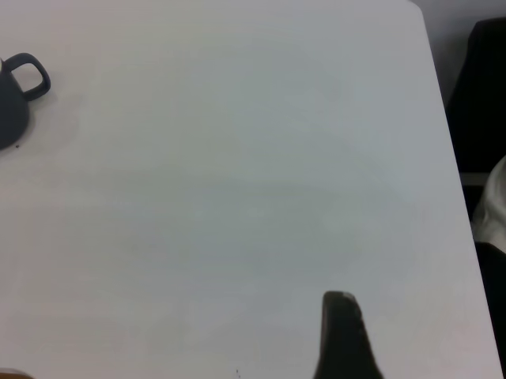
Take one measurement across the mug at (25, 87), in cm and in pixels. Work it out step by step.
Actual span: about 8.4 cm
Edges: (25, 53), (25, 130)
Apparent span = 130 - 53 = 77 px
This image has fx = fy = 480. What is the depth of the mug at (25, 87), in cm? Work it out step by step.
Depth = focal length * actual span / apparent span = 480 * 8.4 / 77 = 52.4 cm
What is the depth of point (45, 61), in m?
0.612
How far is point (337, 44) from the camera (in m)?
0.660
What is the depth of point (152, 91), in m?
0.598
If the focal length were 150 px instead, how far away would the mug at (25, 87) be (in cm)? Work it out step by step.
Depth = focal length * actual span / apparent span = 150 * 8.4 / 77 = 16.4 cm
